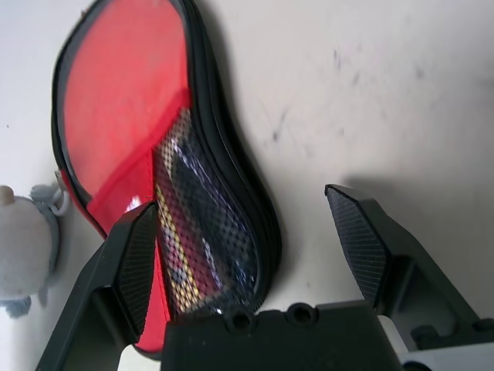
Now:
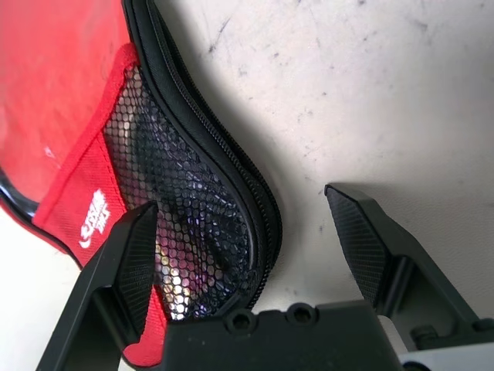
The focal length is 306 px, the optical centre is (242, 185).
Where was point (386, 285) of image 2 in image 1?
on the gripper
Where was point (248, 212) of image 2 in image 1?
moved
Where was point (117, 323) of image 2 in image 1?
on the gripper
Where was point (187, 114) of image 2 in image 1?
moved
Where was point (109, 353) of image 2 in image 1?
on the gripper
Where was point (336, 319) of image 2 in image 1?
on the gripper
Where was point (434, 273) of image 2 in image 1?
on the gripper
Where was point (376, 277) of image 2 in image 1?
on the gripper
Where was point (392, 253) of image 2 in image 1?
on the gripper
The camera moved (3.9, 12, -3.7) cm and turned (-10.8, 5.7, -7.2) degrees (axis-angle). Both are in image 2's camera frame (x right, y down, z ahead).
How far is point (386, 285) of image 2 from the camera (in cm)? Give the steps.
Same point in image 1: it moves with the camera, so can't triangulate
Depth ≈ 8.7 cm
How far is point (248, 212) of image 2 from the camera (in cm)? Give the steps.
Same point in image 1: it moved, so can't triangulate
Depth ≈ 12.3 cm
